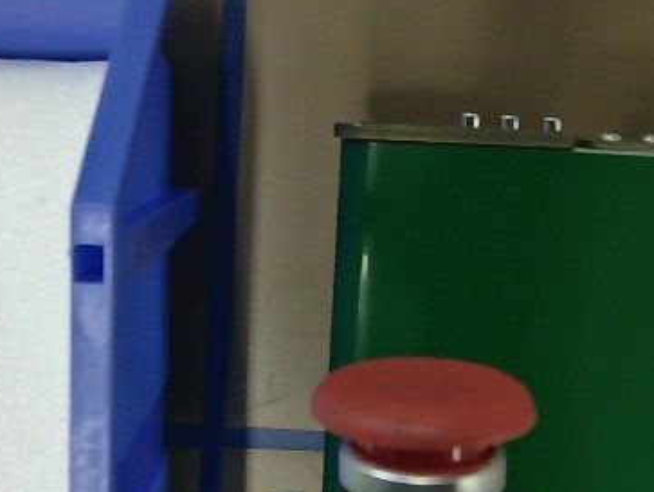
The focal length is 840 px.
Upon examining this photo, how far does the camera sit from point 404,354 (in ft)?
0.980

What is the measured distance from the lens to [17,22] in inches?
11.85

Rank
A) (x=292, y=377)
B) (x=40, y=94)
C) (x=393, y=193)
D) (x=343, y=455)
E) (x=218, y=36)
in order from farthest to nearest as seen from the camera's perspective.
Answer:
1. (x=292, y=377)
2. (x=218, y=36)
3. (x=40, y=94)
4. (x=393, y=193)
5. (x=343, y=455)

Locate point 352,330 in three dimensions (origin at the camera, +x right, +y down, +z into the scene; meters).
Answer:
(0.009, 0.030, 0.298)

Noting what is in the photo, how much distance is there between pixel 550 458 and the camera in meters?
0.306

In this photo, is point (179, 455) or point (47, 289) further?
point (179, 455)

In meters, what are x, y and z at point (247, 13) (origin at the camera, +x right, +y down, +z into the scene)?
(-0.033, -0.096, 0.345)

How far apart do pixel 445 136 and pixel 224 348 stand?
148 mm

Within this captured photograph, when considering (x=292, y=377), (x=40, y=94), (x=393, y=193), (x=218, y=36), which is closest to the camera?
(x=393, y=193)

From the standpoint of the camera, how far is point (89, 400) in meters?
0.231

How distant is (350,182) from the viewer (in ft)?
0.949

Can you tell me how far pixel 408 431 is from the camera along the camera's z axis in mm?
136

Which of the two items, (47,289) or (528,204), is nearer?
(528,204)

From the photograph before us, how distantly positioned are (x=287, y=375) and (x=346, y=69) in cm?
13.6

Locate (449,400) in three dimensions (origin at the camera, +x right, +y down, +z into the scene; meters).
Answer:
(0.021, 0.027, 0.144)

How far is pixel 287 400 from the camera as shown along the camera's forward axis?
1.231 ft

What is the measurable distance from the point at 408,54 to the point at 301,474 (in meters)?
0.192

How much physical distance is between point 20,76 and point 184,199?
0.255 feet

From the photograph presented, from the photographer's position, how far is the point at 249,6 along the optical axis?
344mm

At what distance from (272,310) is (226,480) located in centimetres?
8.3

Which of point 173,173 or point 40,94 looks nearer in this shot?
point 40,94

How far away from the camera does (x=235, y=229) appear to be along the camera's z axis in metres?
0.361

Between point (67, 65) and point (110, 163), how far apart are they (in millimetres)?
111
